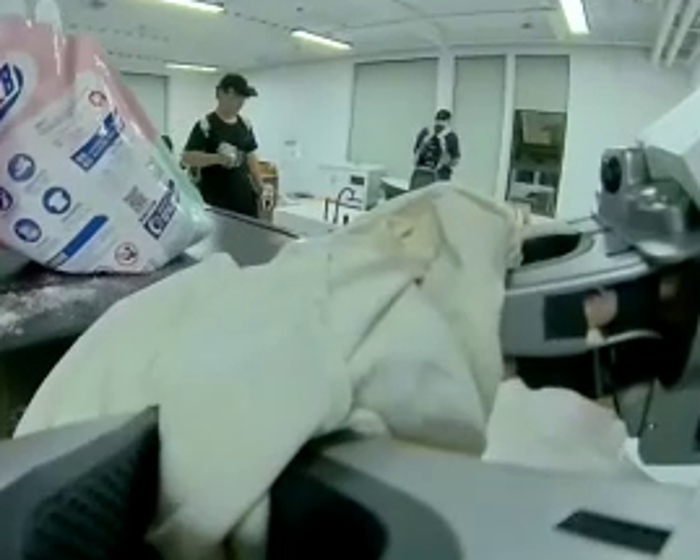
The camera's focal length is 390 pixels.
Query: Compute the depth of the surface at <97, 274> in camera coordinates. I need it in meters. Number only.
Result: 0.257
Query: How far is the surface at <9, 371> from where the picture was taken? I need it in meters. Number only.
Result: 0.158
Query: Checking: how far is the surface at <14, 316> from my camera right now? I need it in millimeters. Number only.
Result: 179
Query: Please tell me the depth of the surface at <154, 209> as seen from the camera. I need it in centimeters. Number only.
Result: 28.3
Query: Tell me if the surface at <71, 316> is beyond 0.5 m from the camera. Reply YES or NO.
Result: NO.
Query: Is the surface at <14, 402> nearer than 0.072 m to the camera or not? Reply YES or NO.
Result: NO.
